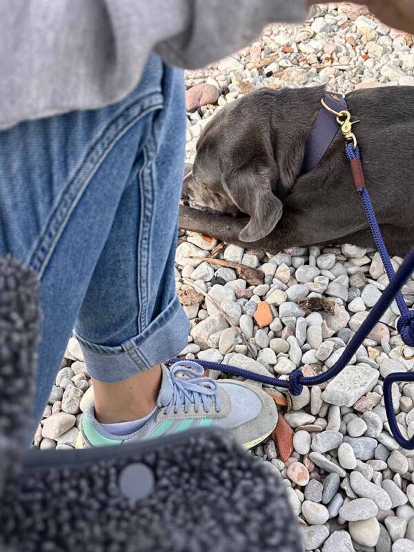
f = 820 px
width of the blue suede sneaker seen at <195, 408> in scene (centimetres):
9
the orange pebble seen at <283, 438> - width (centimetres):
3
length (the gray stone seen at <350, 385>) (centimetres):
9
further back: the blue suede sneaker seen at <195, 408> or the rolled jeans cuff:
blue suede sneaker
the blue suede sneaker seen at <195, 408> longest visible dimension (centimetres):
26
